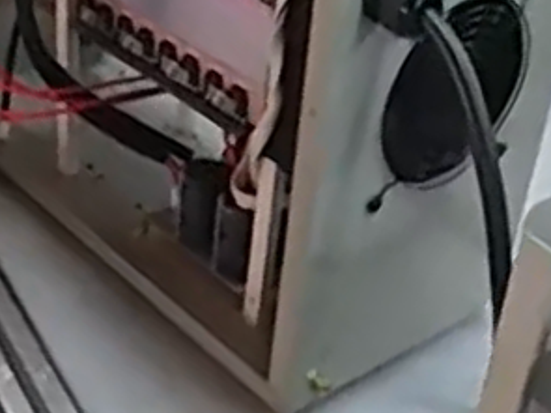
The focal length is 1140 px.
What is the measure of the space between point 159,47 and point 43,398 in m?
0.230

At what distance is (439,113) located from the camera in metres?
0.607

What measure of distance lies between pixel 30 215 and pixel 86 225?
0.045 meters

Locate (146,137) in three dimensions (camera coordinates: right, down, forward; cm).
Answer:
(-9.1, -4.8, 79.1)

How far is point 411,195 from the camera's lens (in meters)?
0.632

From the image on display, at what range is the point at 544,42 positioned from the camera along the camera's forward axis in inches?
26.03

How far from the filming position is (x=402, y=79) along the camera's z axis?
0.586 metres

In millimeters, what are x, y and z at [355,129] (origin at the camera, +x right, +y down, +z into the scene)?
(40, -39, 587)

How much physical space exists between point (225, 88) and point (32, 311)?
20.8 cm

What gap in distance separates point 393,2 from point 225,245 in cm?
25.3

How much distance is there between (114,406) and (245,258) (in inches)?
4.74

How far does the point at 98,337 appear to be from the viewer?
2.410 feet

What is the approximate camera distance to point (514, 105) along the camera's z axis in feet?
2.210

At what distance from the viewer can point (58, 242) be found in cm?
79.6

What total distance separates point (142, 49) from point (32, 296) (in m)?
0.185

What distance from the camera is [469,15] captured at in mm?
606

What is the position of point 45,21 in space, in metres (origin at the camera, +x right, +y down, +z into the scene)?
(-0.167, -0.135, 0.813)

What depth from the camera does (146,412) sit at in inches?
26.95
